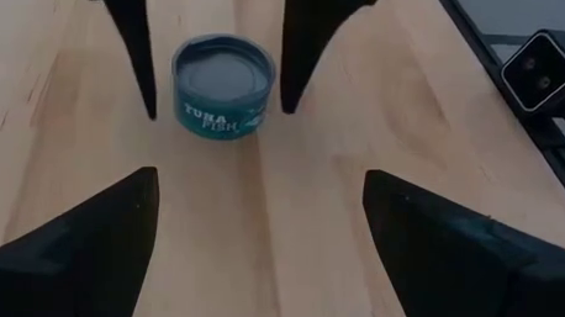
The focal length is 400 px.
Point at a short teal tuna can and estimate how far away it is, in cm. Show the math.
Pixel: (223, 88)
Edge pixels: (223, 35), (223, 139)
Apparent span = 139 - 35 = 104 px
True span ≈ 6.7 cm
Distance from the camera = focal length × true span / apparent span = 400 × 6.7 / 104 = 25.8 cm
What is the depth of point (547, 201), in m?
0.257
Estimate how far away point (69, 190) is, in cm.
23.0
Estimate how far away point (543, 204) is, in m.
0.256
